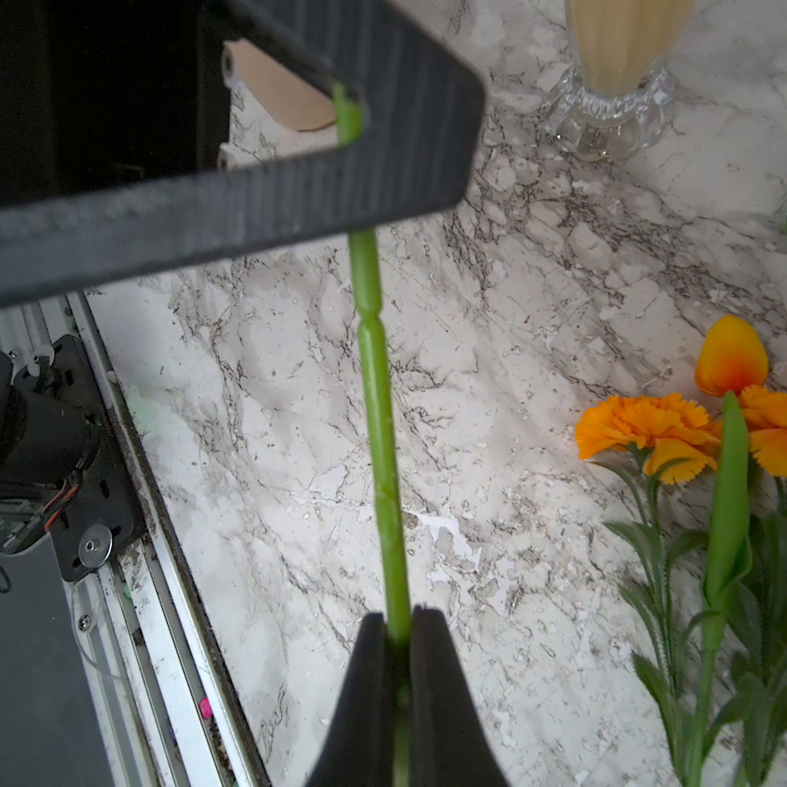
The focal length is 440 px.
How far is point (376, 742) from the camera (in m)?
0.063
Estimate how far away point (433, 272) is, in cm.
34.0
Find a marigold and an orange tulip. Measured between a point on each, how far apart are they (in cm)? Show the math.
Marigold: at (665, 424), depth ≈ 23.0 cm
Orange tulip: at (730, 367), depth ≈ 24.2 cm
Offset in the image plane ≈ 5.2 cm
Depth offset = 24.2 − 23.0 = 1.2 cm
Total distance = √(offset in the image plane² + depth offset²) = √(5.2² + 1.2²) = 5.3 cm
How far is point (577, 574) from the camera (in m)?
0.262
